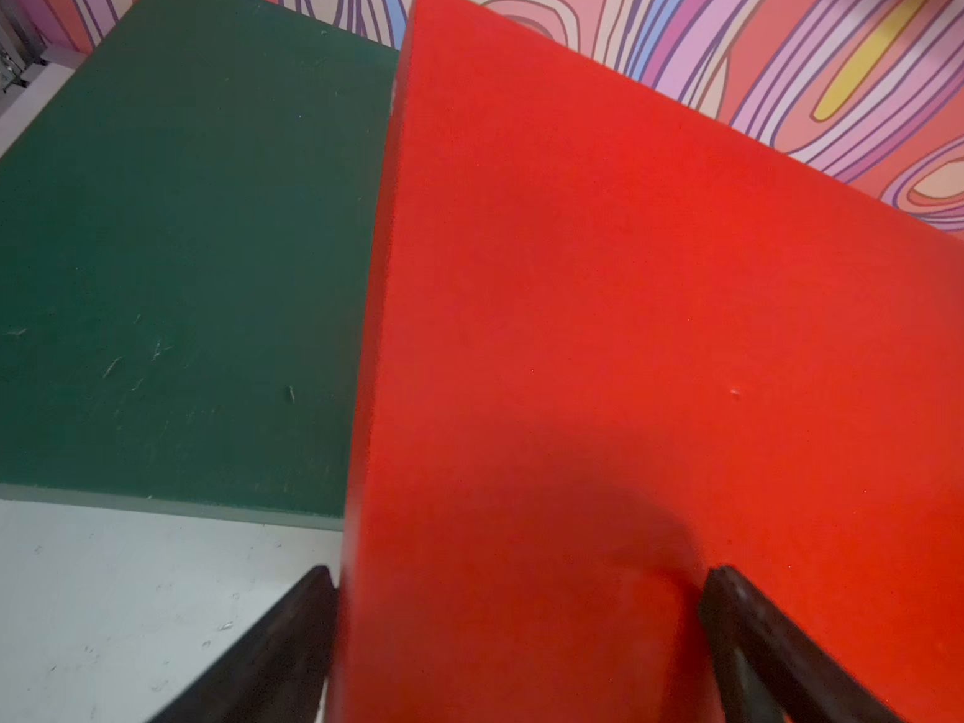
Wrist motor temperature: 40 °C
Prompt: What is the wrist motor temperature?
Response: The wrist motor temperature is 40 °C.

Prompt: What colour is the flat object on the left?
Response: Dark green

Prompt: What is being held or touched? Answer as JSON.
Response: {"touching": "red box-like object"}

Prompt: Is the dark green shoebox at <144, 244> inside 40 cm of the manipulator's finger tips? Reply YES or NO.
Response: YES.

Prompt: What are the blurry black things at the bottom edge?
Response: They are the gripper's fingers.

